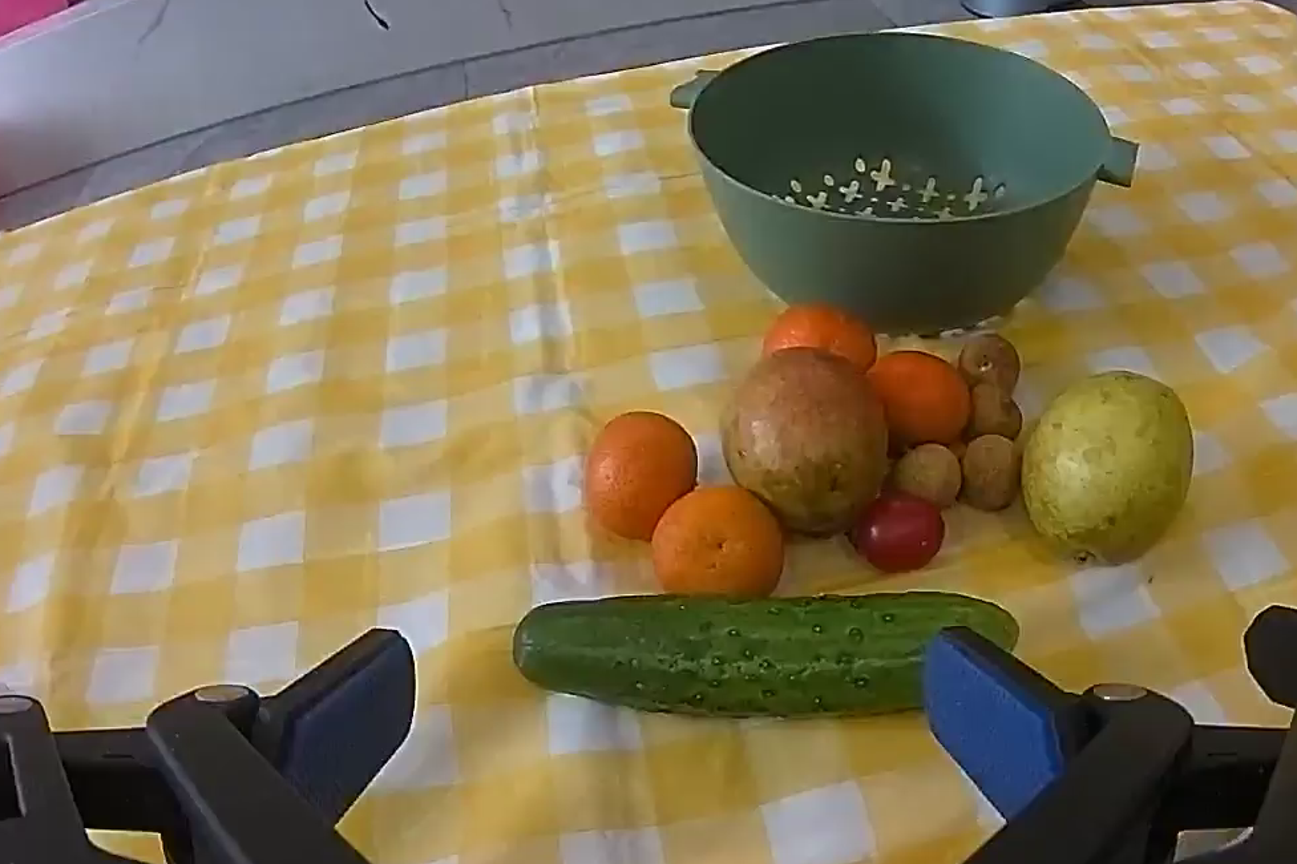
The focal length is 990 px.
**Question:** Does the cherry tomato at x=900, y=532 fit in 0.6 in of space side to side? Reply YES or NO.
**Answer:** NO.

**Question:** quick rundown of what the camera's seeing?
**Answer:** A group of fruit and veg sits on a checked tablecloth, including orange citrus, a long green cucumber, small brown round fruits and a little red one. An empty green colander with side handles stands behind them. The two gripper fingers are visible at the bottom of the view.

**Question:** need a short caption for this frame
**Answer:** Fresh produce beside a colander

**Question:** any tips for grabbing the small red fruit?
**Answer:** Close slowly with light force, since it's smooth and could squash or roll away.

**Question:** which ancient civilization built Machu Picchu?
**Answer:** The Inca

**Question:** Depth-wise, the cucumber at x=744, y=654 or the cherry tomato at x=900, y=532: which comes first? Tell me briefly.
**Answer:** The cucumber.

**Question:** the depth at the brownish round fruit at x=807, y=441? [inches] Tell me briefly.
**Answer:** I'd say 13 in.

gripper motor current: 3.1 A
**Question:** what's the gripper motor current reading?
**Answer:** 3.1 A

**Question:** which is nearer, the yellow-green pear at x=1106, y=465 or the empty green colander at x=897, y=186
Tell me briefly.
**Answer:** Going with the yellow-green pear.

